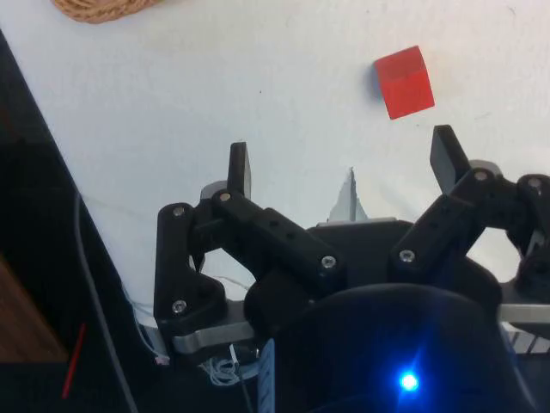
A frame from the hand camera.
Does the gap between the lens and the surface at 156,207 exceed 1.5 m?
No.
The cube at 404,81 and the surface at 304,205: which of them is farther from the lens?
The surface at 304,205.
